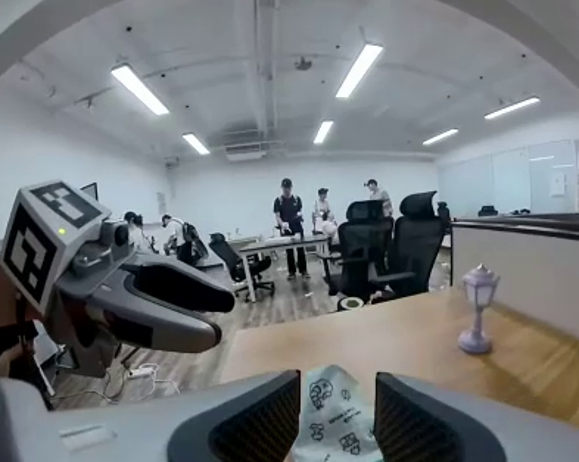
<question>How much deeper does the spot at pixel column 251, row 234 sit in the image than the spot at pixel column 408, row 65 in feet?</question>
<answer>9.0 ft.</answer>
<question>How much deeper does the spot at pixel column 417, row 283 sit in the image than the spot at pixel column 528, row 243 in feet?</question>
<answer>2.6 ft.</answer>
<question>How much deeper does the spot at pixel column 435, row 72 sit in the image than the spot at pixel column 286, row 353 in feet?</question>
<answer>8.8 ft.</answer>
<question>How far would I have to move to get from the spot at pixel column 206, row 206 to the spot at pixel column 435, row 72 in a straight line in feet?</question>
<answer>19.3 ft.</answer>
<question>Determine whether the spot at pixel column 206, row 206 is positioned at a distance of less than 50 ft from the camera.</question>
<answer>Yes.</answer>
